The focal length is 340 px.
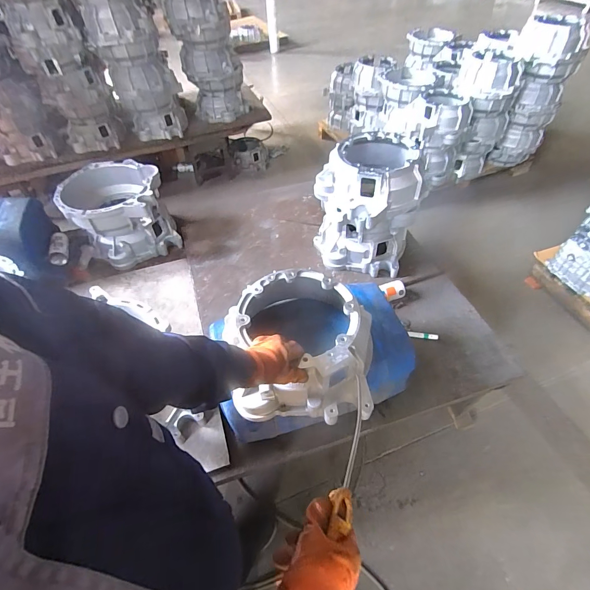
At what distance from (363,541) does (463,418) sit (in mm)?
601

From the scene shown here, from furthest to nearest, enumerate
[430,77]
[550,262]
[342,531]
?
[430,77], [550,262], [342,531]

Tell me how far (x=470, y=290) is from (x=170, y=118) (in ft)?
6.880

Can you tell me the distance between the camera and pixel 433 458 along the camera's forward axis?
4.200 feet

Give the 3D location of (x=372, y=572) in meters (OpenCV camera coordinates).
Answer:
(0.254, 0.904, 1.080)

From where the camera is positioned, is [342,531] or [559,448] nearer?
[342,531]

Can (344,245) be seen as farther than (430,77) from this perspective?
No

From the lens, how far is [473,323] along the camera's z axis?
1.105 meters

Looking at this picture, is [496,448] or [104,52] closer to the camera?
[496,448]

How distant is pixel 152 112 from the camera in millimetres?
2175

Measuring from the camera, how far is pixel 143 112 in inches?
85.35

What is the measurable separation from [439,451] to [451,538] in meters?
0.280

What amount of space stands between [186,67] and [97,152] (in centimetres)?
75.5

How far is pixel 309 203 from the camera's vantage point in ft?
5.234

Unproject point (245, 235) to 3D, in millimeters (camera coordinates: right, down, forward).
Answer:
(-200, -242, 1432)

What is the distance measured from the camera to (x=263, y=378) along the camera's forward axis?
0.532 metres

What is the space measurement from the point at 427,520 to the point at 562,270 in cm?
136.2

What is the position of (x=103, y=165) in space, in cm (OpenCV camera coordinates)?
(-73.2, -49.4, 135.8)

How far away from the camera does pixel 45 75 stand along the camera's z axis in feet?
6.181

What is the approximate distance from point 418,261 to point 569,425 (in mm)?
930

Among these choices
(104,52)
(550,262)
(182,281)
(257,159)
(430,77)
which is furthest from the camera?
(257,159)

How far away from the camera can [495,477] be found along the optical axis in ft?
4.044

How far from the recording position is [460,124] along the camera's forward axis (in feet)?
6.182
